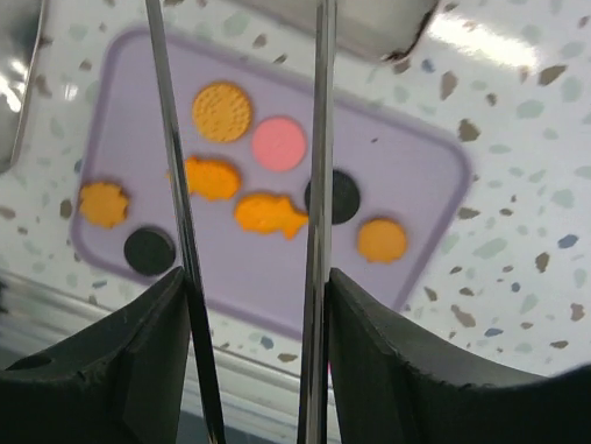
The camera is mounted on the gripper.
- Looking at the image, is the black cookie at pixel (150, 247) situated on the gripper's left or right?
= left
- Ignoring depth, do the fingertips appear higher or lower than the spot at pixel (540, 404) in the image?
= higher
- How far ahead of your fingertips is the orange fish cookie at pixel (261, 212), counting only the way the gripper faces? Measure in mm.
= 170
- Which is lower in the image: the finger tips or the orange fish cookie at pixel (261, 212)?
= the finger tips
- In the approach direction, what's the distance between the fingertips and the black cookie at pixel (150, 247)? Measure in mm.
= 163
